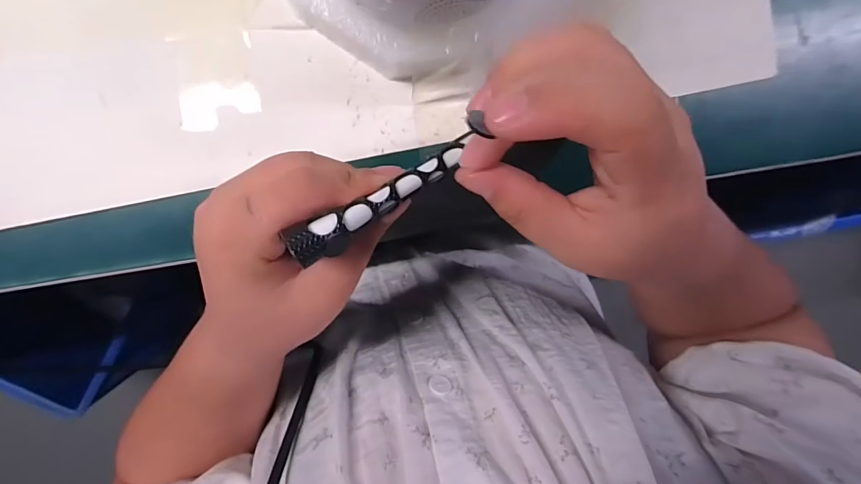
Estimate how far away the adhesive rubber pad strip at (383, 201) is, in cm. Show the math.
Endpoints: (285, 248), (464, 146)
Real size ≈ 7.3 cm
Size in pixels = √((464 − 285)² + (248 − 146)²) = 206 px
Focal length ≈ 420 px
Distance = focal length × real size ÷ size in pixels = 420 × 7.3 ÷ 206 = 14.9 cm
